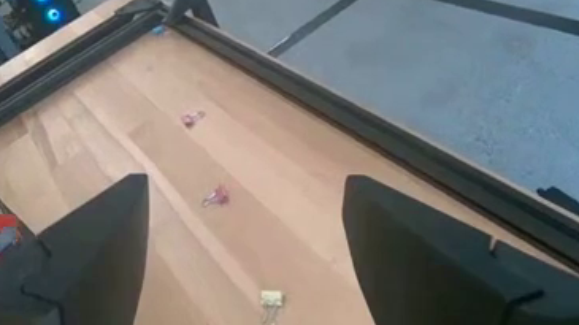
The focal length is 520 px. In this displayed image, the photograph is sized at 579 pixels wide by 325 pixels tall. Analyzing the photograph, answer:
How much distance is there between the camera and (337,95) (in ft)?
1.597

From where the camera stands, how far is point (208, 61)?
2.039ft

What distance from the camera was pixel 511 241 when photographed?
0.366 m

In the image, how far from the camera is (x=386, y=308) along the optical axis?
94 millimetres

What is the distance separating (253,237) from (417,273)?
1.134ft

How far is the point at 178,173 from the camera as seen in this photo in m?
0.495

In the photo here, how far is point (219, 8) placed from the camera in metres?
2.555

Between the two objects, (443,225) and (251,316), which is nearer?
(443,225)

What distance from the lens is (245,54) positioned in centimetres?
58.9

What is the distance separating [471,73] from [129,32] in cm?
135.8

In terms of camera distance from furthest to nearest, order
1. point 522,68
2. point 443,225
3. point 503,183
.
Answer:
point 522,68
point 503,183
point 443,225

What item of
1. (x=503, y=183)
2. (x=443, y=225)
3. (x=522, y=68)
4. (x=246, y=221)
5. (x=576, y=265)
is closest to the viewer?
(x=443, y=225)

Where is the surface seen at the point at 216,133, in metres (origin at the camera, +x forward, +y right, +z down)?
(0.522, -0.076, -0.029)

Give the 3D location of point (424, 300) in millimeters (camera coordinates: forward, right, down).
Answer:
(82, 19, 20)

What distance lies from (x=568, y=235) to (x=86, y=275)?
349 millimetres

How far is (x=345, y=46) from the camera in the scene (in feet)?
6.778

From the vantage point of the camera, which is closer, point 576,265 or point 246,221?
point 576,265

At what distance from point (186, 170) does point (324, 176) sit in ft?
0.453

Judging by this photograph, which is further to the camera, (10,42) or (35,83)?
(10,42)

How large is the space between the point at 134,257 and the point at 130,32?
684mm

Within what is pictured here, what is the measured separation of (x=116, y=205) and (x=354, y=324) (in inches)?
11.56

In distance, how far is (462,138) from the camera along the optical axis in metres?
1.602

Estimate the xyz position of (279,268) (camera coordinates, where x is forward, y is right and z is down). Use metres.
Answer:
(0.394, -0.009, 0.079)
